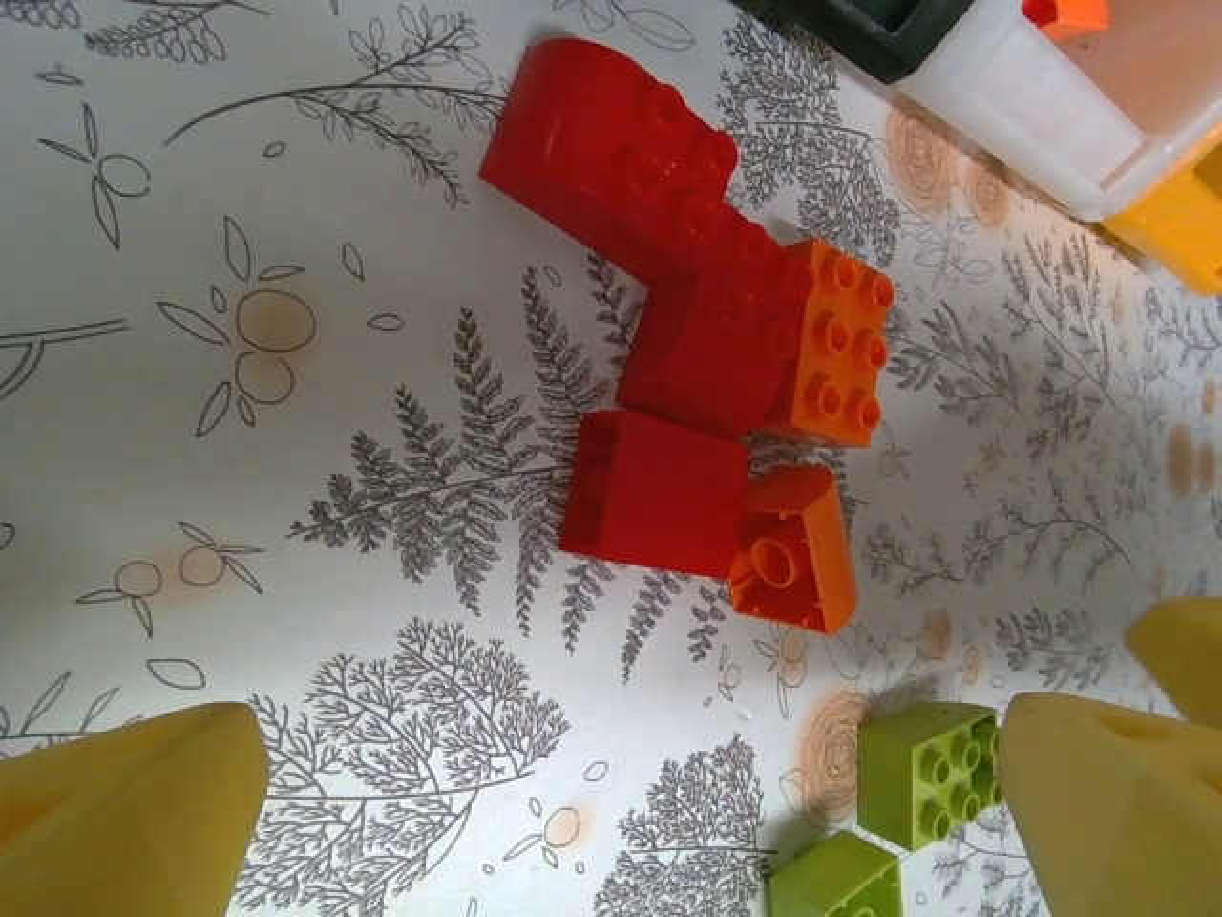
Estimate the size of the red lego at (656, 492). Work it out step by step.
Actual size ≈ 3.0 cm
Edge pixels: (643, 565), (669, 425)
Size in pixels = √((669 − 643)² + (565 − 425)²) = 142 px
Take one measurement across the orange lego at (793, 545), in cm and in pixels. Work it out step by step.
Actual size ≈ 4.0 cm
Edge pixels: (793, 467), (793, 623)
Size in pixels = 623 − 467 = 156 px
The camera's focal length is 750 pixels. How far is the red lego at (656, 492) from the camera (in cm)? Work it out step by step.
Depth = focal length × actual size ÷ size in pixels = 750 × 3.0 ÷ 142 = 15.8 cm
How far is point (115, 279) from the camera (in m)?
0.115
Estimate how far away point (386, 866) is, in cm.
14.2
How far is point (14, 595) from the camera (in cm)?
10.9
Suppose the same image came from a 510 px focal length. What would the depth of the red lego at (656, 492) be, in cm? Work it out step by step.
Depth = focal length × actual size ÷ size in pixels = 510 × 3.0 ÷ 142 = 10.8 cm
